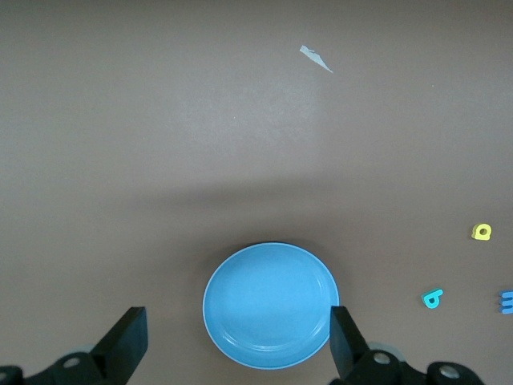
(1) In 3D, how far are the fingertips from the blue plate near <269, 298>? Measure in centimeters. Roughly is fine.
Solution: approximately 32 centimeters
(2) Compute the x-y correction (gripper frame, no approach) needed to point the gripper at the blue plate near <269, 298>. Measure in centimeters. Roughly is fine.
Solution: right 3 centimeters, down 12 centimeters
